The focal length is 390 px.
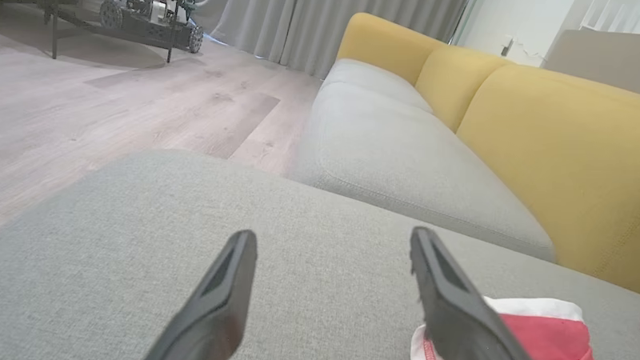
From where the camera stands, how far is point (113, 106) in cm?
157.3

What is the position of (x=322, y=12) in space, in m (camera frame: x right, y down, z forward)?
(0.028, -1.559, 3.741)

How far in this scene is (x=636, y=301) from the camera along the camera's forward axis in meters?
0.549

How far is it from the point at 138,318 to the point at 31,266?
9.8cm

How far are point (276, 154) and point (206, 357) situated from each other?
64.15 inches

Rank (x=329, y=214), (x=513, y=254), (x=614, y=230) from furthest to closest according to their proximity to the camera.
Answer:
(x=614, y=230)
(x=513, y=254)
(x=329, y=214)

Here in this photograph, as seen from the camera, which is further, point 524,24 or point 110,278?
point 524,24

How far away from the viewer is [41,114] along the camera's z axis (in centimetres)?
130.9

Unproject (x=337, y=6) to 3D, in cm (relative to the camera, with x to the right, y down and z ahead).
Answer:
(16.0, -160.0, 371.2)

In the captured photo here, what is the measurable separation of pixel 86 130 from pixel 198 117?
0.521 m

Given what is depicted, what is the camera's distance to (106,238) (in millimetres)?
334

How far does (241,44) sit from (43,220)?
12.550 feet

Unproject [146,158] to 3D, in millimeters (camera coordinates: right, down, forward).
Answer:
(-225, -28, 512)

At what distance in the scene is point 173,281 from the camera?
30.5 centimetres

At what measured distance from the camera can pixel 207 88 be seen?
7.361ft

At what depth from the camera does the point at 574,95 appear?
3.413 feet

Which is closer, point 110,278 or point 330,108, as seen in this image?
point 110,278

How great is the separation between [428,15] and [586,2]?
81.77 inches

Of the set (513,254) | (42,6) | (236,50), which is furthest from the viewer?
(236,50)

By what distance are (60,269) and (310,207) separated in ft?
0.891

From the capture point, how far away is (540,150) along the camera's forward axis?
1056 mm

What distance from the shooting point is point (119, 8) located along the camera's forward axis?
264.7cm

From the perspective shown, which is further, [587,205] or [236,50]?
[236,50]
